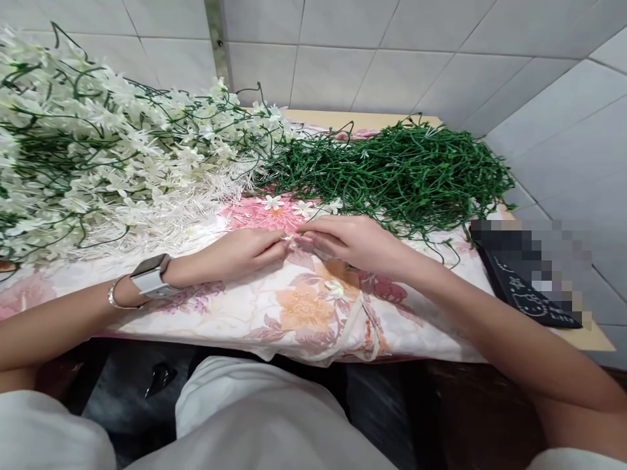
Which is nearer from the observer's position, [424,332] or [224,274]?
[224,274]

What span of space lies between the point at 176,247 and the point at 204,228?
0.050 metres

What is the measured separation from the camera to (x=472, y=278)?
31.6 cm

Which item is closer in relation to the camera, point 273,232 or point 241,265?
point 241,265

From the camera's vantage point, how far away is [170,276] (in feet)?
0.561

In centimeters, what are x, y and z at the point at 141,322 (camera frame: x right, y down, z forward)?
(-18.6, 12.6, 18.7)

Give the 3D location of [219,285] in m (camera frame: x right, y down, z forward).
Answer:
(-0.113, 0.081, 0.228)

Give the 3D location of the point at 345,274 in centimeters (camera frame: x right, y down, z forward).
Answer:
(3.6, 6.5, 27.0)

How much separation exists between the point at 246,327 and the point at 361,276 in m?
0.155

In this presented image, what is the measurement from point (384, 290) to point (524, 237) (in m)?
0.229

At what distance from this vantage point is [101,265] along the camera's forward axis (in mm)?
204

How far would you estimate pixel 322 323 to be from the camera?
23.1 centimetres

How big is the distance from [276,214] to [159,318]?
0.225 m

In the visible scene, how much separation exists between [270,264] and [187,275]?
0.342ft

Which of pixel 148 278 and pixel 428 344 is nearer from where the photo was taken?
pixel 148 278

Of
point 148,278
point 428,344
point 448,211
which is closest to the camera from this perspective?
point 148,278

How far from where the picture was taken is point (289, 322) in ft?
0.736

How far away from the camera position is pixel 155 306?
19.7 centimetres

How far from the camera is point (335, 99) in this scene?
0.498 meters

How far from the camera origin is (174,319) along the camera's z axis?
0.196 meters

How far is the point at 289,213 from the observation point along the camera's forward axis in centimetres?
30.8

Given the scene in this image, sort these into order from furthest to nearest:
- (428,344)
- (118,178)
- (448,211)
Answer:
(448,211) > (428,344) > (118,178)

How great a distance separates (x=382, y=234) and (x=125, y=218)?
0.279 metres
